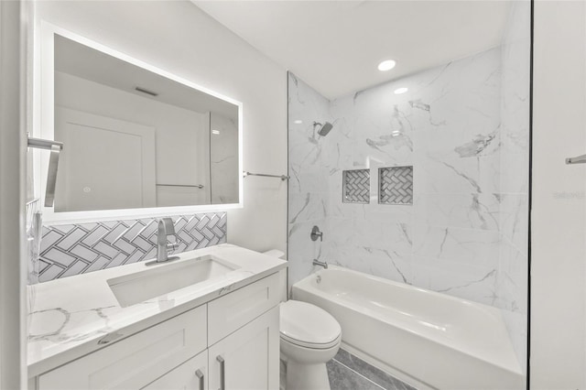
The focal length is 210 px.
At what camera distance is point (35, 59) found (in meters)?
0.77

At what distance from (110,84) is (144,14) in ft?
1.37

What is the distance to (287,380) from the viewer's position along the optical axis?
1365 millimetres

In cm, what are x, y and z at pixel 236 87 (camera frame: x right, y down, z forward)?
(-39, -74, 147)

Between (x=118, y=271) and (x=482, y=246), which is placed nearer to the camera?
(x=118, y=271)

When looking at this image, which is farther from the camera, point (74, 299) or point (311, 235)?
point (311, 235)

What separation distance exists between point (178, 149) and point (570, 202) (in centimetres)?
161

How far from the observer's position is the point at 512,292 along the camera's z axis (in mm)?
1312

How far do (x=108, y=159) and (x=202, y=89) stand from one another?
638 millimetres

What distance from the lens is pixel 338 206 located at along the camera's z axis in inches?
96.7

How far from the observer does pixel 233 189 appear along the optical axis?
56.6 inches

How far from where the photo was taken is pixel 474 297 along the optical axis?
173 cm

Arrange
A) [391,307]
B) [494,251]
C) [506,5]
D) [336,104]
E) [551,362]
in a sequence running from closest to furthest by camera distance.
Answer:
[551,362], [506,5], [494,251], [391,307], [336,104]

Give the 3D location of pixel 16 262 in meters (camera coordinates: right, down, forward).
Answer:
(-0.33, 0.08, 0.25)

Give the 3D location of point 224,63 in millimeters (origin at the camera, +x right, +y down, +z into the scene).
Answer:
(-448, -862, 1407)

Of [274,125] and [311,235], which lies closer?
[274,125]

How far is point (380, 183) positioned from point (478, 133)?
2.76 ft

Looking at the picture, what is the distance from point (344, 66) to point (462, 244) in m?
1.79

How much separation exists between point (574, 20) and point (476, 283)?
174 cm

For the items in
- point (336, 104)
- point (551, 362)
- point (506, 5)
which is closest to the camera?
point (551, 362)

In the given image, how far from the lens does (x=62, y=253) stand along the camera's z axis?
2.76ft

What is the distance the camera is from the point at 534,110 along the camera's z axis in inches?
36.9

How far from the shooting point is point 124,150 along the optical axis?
0.98 m
